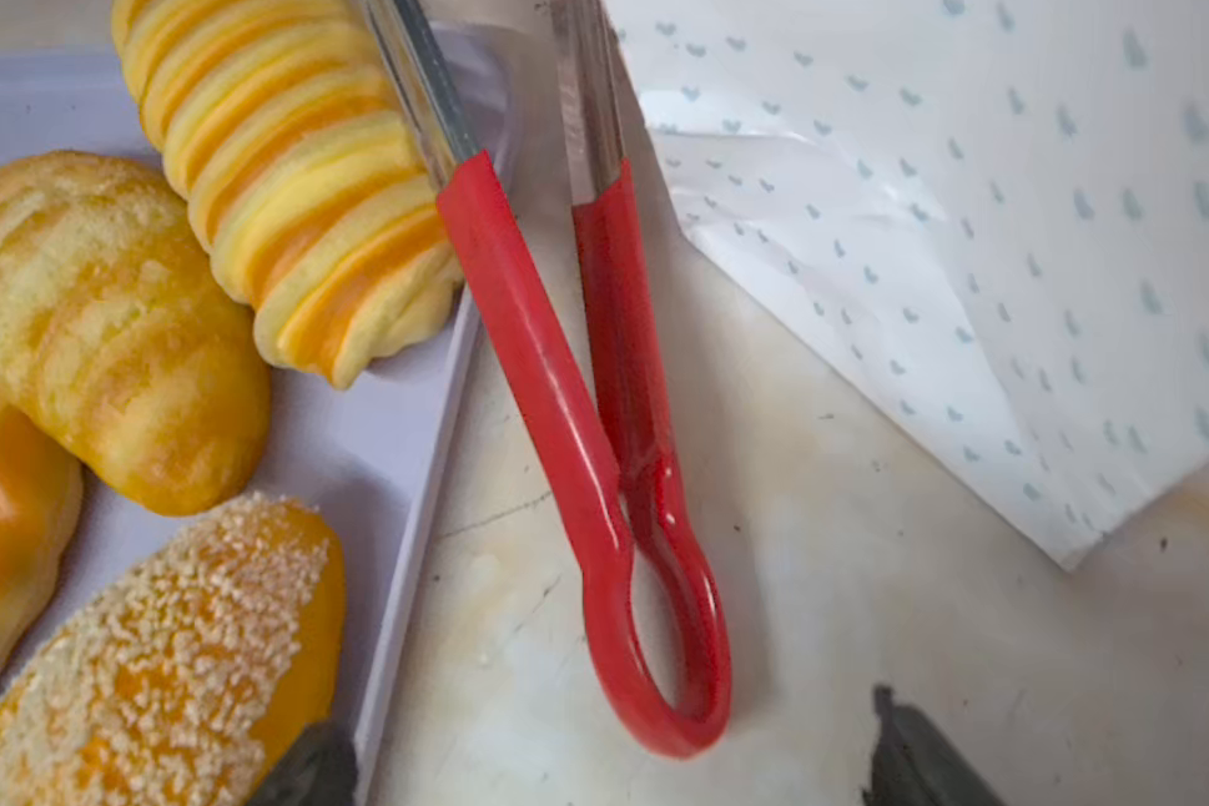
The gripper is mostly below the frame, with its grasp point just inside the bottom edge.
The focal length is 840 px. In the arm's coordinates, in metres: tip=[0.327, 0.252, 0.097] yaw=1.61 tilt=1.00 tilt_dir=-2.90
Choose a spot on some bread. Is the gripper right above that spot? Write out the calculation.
Bread: at (140, 725)
Going straight down, the gripper lands at: (724, 790)
Error right in the image ≈ -0.095 m
Error up in the image ≈ 0.010 m
Image right, in the arm's axes = (cos(yaw), sin(yaw)) = (cos(1.61), sin(1.61)) = (-0.039, 0.999)
Image up, in the arm's axes = (-sin(yaw), cos(yaw)) = (-0.999, -0.039)
Move = error right × image right + error up × image up = -0.095 × (-0.039, 0.999) + 0.010 × (-0.999, -0.039) = (-0.006, -0.095) m
Target = tip + move = (0.327, 0.252) + (-0.006, -0.095) = (0.321, 0.157) m
Distance to move = √((-0.006)² + (-0.095)²) = 0.095 m
Lined up (within 0.02 m)? 0.095 ≥ 0.02, so no
